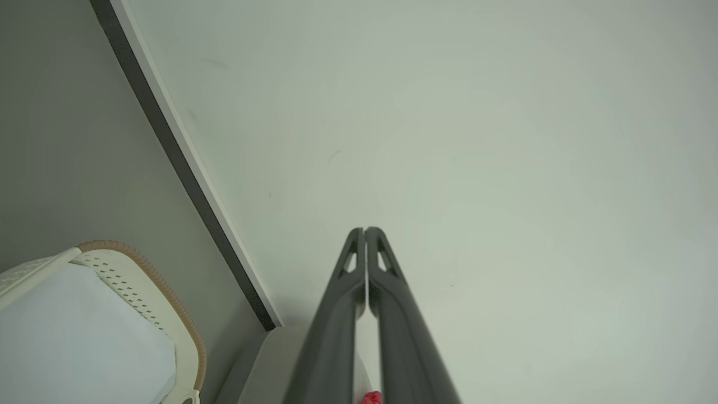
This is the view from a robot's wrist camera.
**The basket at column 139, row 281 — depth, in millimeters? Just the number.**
387

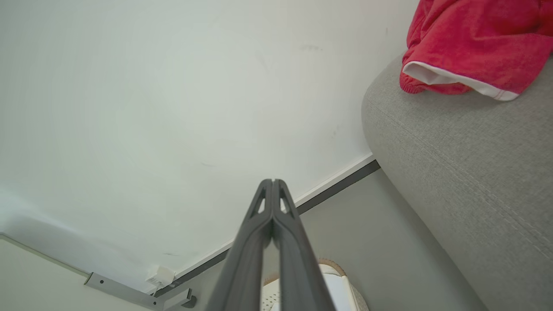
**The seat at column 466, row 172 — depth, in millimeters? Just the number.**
197

